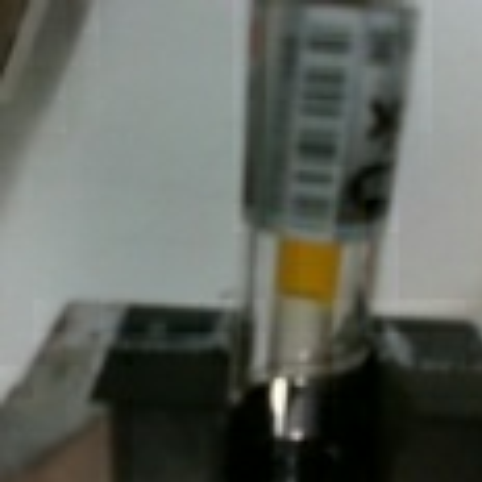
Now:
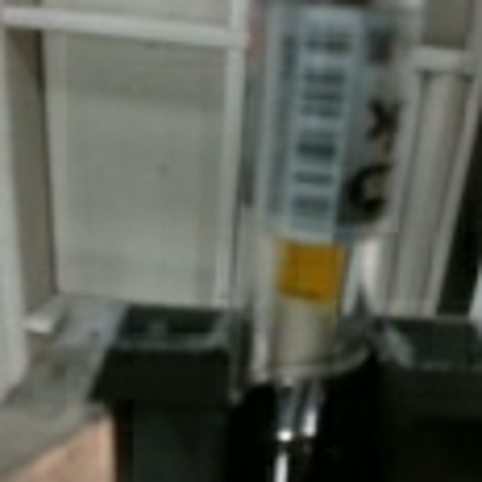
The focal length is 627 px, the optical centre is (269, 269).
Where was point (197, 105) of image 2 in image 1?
out of view
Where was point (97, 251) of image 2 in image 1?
out of view
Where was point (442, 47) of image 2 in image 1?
out of view
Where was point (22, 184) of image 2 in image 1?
out of view
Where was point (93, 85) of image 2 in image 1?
out of view
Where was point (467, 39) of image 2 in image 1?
out of view
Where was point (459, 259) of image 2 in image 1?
out of view
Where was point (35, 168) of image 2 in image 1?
out of view
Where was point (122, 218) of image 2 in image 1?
out of view
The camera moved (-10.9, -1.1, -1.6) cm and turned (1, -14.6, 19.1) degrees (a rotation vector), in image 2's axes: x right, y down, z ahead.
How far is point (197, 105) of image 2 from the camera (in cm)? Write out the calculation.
In image 1: out of view, so can't triangulate
Depth by eye ≈ 16.6 cm
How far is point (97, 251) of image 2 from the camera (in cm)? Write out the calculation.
In image 1: out of view, so can't triangulate
Depth by eye ≈ 18.5 cm
